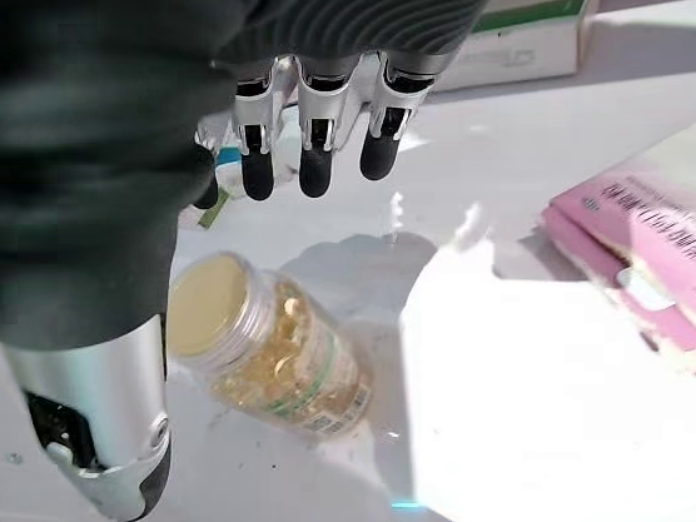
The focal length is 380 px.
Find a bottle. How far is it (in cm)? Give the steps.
Location: (249, 334)
Opposite edges: (223, 400), (311, 299)
Apparent size = sqrt((311 - 223)^2 + (400 - 299)^2) = 134 px
True size ≈ 5.0 cm
Depth = focal length * true size / apparent size = 380 * 5.0 / 134 = 14.2 cm
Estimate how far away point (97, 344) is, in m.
0.062
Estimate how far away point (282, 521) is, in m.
0.175
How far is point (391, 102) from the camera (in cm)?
11.5
